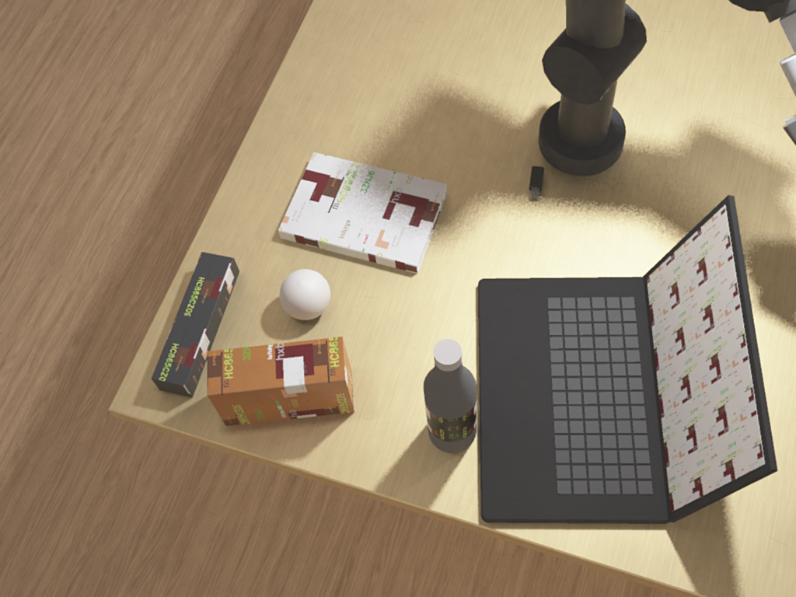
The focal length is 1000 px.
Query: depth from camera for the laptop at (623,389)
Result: 1.24m.
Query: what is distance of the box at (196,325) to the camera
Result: 1.30m.
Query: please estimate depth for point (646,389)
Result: 1.24m.
